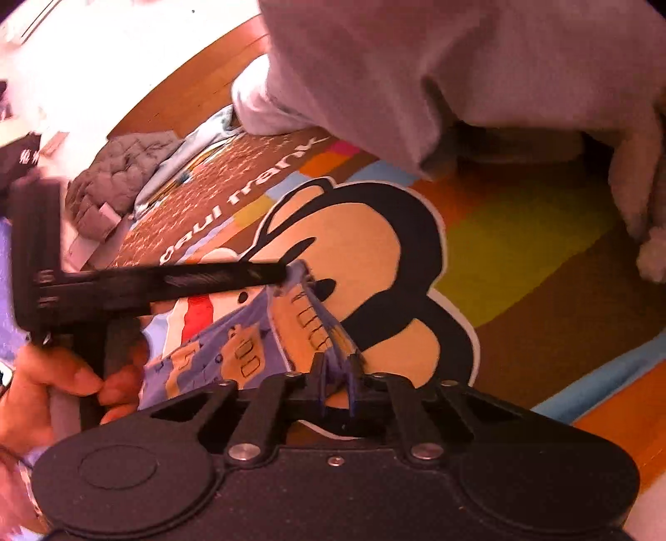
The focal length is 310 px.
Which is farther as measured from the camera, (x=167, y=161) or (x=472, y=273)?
(x=167, y=161)

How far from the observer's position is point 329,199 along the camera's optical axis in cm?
34.2

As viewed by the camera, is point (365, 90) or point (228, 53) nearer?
point (365, 90)

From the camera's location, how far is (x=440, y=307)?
0.174 m

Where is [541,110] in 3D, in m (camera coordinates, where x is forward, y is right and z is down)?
(0.086, 0.079, -0.068)

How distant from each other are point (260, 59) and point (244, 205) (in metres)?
1.199

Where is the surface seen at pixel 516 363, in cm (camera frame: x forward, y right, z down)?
(12.6, 8.5, 3.6)

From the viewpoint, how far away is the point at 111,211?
1198mm

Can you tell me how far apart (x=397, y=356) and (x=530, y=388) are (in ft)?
0.247

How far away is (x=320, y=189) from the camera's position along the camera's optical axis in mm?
369

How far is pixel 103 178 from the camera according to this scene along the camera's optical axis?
1167 millimetres

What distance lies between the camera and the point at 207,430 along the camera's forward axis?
0.206 ft

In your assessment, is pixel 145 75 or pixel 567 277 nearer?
pixel 567 277

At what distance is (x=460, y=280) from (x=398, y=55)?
133 mm

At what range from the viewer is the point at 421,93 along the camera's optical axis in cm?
13.1

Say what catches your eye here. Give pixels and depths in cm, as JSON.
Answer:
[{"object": "grey quilted jacket", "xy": [113, 175], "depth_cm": 120.5}, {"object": "monkey-print bedspread", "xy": [375, 250], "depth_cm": 24.3}, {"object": "blue pants", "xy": [250, 337], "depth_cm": 20.3}]

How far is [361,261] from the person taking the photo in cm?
24.3

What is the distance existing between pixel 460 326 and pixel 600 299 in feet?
0.266
